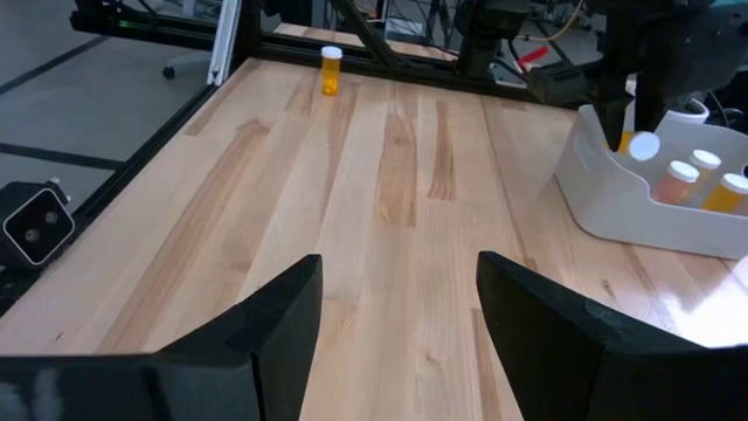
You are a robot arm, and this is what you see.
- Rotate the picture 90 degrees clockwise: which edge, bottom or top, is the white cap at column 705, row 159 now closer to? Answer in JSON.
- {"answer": "bottom"}
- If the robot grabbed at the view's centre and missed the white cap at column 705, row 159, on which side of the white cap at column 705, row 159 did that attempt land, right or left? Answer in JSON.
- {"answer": "left"}
